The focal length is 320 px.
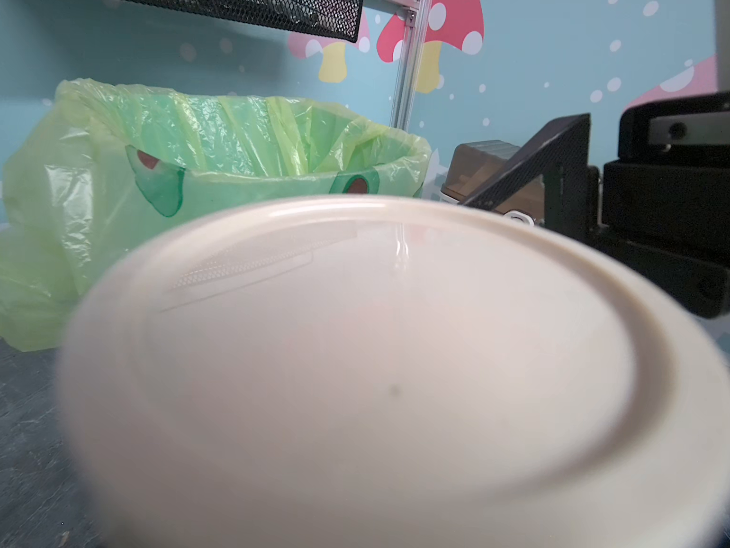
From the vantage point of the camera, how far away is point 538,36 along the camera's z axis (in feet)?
1.896

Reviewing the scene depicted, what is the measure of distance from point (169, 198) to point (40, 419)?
1.033 feet

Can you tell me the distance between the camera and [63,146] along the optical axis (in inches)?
6.28

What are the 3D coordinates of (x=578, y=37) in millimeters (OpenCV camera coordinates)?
(380, -393, 537)

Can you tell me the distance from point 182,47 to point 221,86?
6.9cm

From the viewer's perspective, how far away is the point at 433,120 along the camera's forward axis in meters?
0.771

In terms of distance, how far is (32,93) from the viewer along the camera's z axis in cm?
39.0

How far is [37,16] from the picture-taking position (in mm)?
367

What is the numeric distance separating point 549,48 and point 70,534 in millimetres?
868

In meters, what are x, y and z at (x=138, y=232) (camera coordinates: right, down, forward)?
(-0.102, -0.018, 0.148)

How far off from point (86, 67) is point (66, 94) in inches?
11.98

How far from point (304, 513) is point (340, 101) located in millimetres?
762

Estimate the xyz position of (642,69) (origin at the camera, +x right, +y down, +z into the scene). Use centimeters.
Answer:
(45.2, -31.2, 48.9)

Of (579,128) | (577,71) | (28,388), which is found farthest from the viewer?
(577,71)

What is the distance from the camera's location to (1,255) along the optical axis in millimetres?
174

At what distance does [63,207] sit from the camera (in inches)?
6.36

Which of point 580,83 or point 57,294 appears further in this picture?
point 580,83

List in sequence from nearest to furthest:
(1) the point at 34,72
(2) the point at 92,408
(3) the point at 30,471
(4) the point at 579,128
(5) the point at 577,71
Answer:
(2) the point at 92,408 < (4) the point at 579,128 < (3) the point at 30,471 < (1) the point at 34,72 < (5) the point at 577,71

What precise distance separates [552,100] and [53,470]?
0.833m

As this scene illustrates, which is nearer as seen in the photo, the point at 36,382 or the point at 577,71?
the point at 36,382

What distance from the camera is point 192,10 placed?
31.9cm

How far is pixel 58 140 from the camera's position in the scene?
0.160m

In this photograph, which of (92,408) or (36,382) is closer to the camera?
(92,408)
